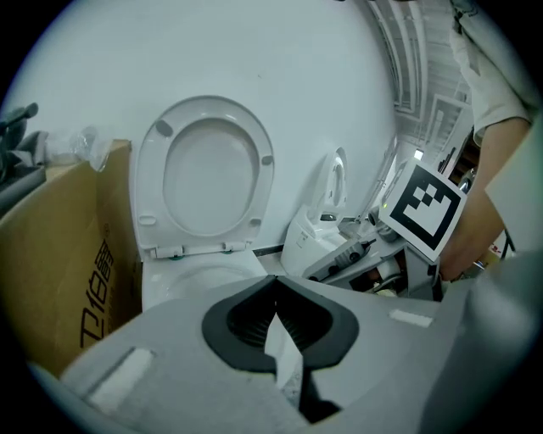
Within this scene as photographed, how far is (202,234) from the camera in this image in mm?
326

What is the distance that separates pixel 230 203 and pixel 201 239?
134 millimetres

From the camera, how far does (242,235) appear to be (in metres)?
0.419

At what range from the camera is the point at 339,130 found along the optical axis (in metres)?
0.798

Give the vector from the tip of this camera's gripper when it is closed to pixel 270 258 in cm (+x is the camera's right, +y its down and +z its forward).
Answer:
(-2.6, 32.7, 95.1)

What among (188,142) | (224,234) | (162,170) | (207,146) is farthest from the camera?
(224,234)

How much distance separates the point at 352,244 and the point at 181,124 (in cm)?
36.6

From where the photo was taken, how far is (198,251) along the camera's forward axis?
0.355 metres

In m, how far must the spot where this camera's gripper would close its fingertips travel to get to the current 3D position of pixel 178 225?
0.294

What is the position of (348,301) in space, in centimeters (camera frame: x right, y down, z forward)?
(4.6, 5.3, 6.2)

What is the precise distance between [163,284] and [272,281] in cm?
33.3

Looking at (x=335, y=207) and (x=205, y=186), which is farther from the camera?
(x=335, y=207)

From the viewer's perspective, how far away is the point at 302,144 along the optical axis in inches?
27.01

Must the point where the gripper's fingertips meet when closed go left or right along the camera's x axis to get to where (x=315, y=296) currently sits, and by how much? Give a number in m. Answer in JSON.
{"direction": "right", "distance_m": 0.018}

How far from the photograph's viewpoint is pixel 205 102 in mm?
205

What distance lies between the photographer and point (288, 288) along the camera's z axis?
83 mm

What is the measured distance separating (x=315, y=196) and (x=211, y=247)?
660 millimetres

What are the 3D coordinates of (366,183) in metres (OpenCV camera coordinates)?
(1.550, -0.513, 1.791)

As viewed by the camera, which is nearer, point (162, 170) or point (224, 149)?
point (162, 170)

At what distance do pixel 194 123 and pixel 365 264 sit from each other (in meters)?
0.373

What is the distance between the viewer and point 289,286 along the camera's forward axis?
0.085 metres

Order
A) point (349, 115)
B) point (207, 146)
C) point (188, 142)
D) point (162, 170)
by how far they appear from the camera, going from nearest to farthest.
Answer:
point (162, 170)
point (188, 142)
point (207, 146)
point (349, 115)

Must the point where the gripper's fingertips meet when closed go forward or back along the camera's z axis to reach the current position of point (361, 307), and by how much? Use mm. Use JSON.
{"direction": "back", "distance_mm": 56}

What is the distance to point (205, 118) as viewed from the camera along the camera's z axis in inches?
8.63

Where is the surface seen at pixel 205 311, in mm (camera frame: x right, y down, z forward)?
(-36, 53, 55)

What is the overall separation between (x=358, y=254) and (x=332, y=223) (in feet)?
2.806

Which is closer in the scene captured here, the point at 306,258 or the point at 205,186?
the point at 205,186
